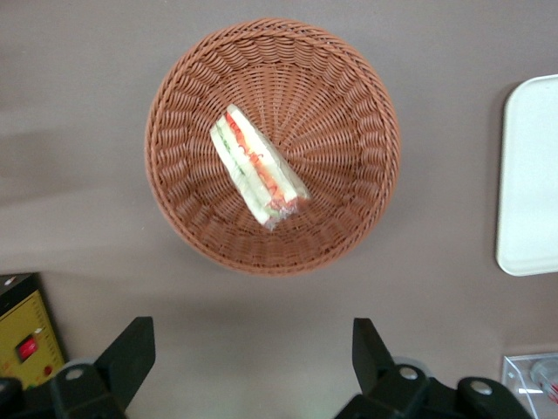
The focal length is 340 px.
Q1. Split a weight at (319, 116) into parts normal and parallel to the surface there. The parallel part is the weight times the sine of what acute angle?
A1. 5 degrees

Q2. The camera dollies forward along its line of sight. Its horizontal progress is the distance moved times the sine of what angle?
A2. 17 degrees

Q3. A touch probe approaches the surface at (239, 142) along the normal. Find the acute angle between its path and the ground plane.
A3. 44 degrees

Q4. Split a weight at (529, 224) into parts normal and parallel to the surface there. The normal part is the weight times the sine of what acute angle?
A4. 90 degrees

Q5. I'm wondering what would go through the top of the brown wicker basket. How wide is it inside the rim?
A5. 10.7 in

